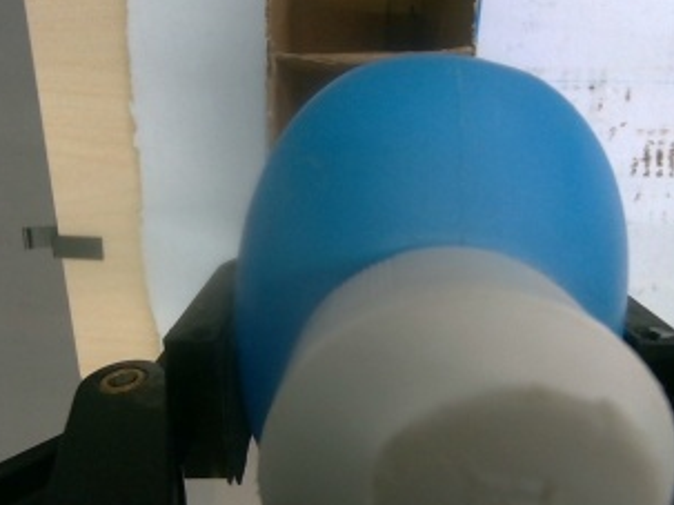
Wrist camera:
depth to the spot at pixel (x=559, y=16): 373 millimeters.
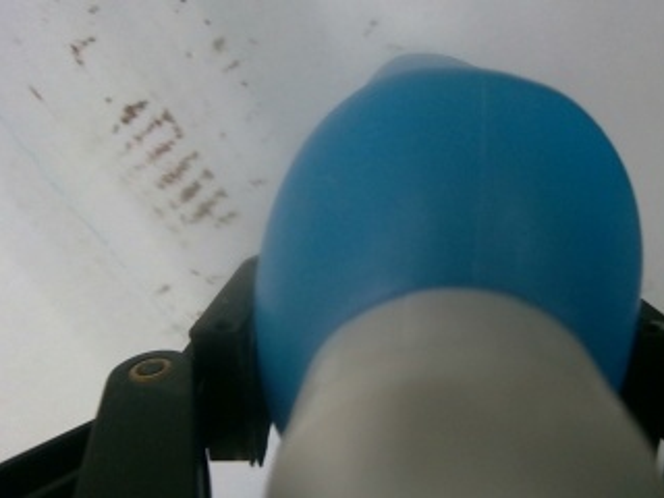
depth to the spot at pixel (x=59, y=164): 239 millimeters.
